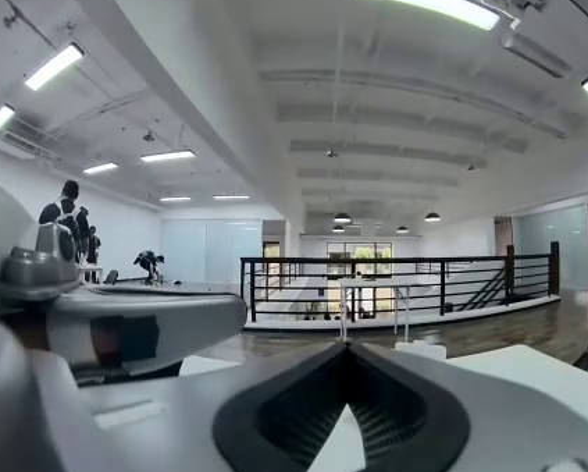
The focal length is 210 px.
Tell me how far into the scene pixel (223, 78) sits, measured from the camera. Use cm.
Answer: 172.2 cm
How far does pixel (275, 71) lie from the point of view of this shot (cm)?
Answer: 237.1 cm
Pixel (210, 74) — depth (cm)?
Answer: 153.3 cm
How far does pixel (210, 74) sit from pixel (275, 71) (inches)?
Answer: 47.8 in
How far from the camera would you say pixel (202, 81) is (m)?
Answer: 1.456 m
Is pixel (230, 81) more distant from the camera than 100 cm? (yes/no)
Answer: Yes
